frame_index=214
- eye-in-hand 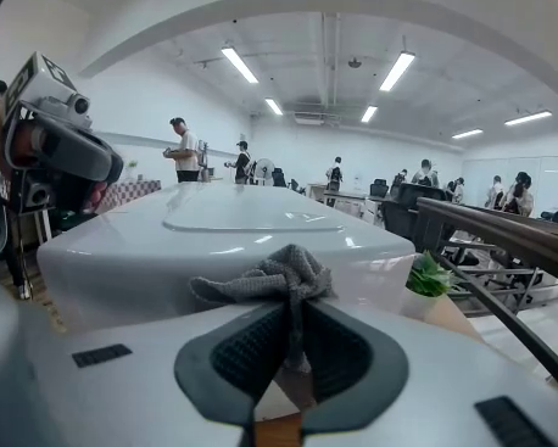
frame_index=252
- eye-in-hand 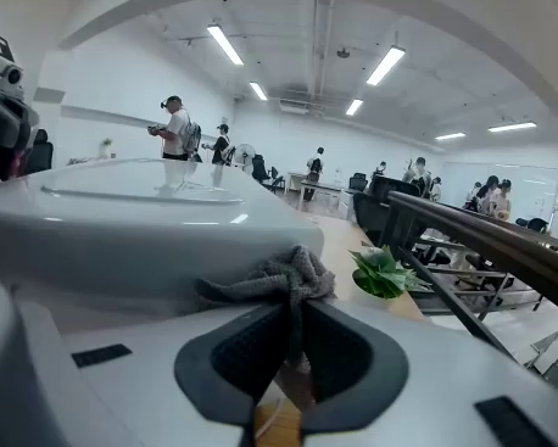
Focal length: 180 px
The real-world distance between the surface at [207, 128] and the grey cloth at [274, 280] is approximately 5.67 meters.
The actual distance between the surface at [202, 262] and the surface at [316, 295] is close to 0.06 meters.
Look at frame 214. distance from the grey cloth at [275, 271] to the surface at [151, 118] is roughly 3.98 meters
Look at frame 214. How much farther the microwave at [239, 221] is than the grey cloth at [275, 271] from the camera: 0.07 meters.
